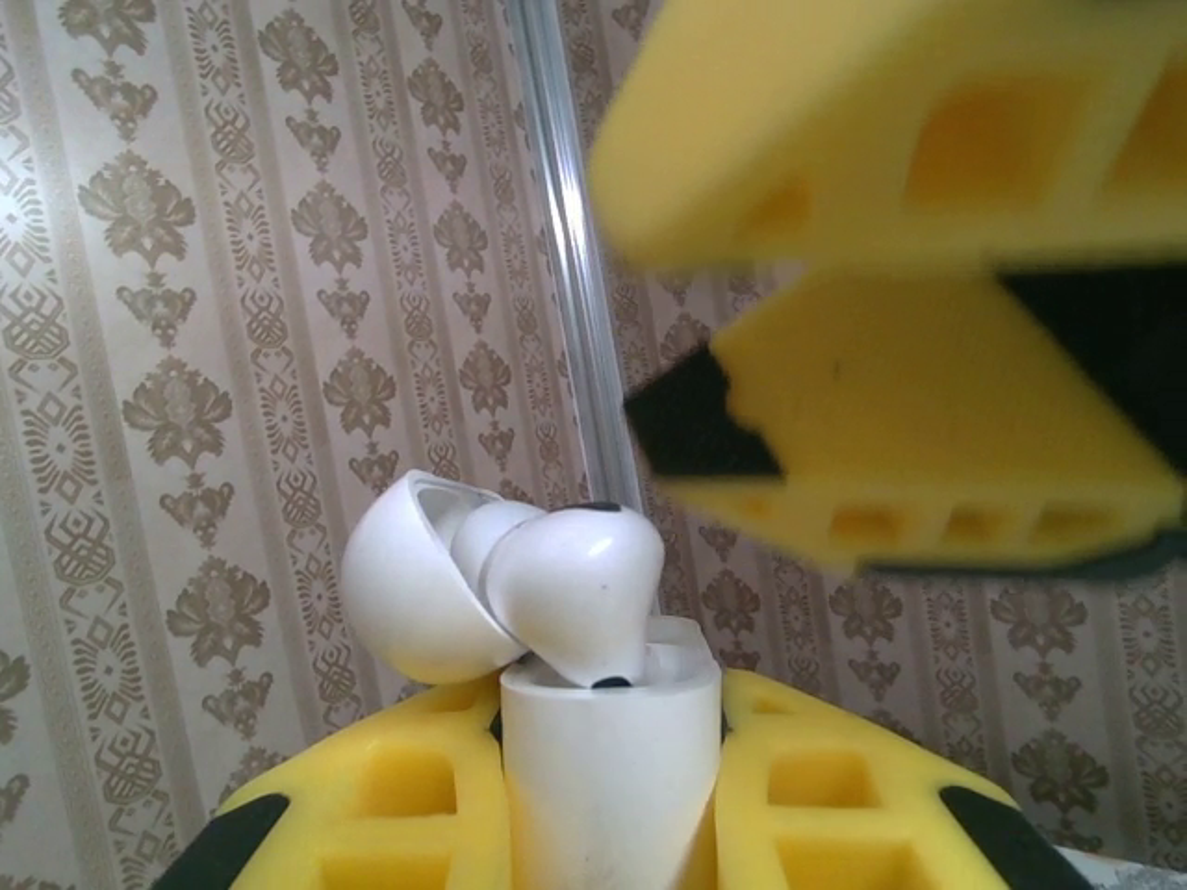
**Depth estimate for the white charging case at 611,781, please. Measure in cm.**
6.7

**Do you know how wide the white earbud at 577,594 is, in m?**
0.017

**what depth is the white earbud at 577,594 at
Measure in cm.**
7.0

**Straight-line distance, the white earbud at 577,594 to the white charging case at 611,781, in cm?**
1.7

